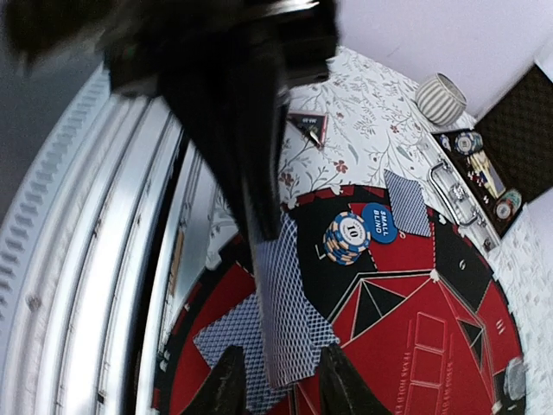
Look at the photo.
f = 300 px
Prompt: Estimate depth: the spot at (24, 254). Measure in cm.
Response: 16.3

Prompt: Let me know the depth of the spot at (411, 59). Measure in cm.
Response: 60.8

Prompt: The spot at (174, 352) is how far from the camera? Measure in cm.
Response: 17.6

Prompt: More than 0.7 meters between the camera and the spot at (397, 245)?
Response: nope

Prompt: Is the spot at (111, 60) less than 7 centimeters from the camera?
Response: nope

